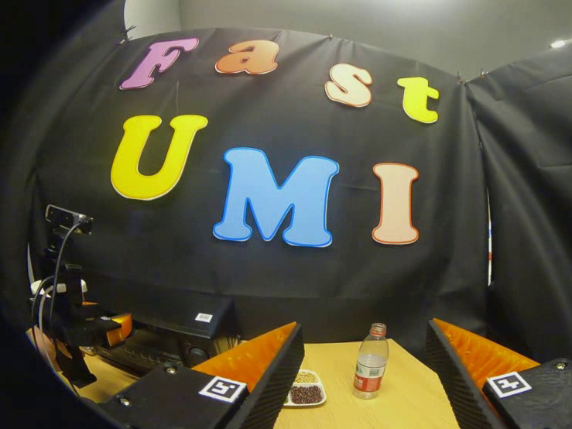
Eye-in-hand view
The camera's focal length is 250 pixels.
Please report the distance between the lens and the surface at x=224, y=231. 24.7 in
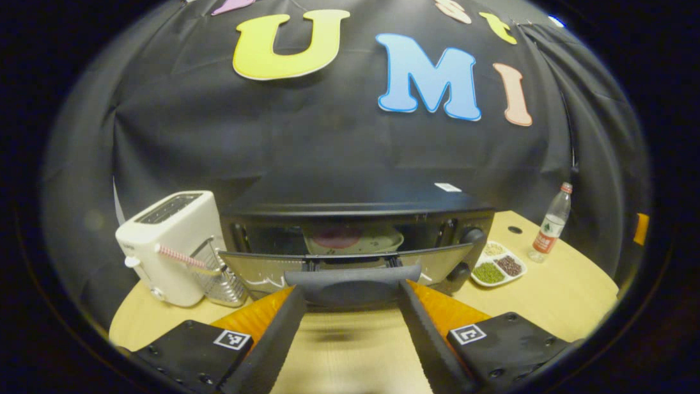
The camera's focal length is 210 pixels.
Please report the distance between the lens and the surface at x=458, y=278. 10.2 in
